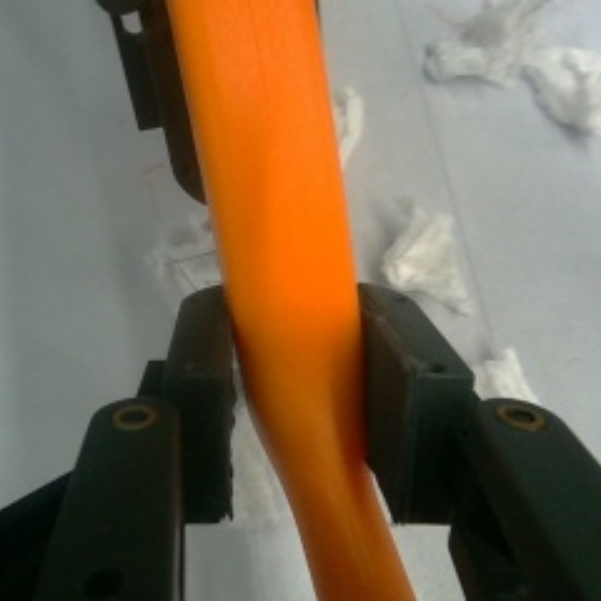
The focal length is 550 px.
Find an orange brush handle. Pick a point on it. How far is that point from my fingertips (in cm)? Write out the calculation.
Where the fingertips would meet: pixel (287, 331), depth: about 11.2 cm
Orange brush handle: pixel (246, 41), depth: about 7.9 cm
Ahead = object depth - fingertip depth = 7.9 - 11.2 = -3.3 cm
Right of the fingertips: about -0.9 cm
Down from the fingertips: about -4.4 cm
Distance = sqrt(ahead^2 + right^2 + down^2) = sqrt((-3.3)^2 + (-0.9)^2 + (-4.4)^2) = 5.6 cm
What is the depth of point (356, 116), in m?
0.212
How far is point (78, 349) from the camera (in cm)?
19.2
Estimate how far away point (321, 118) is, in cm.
8.3
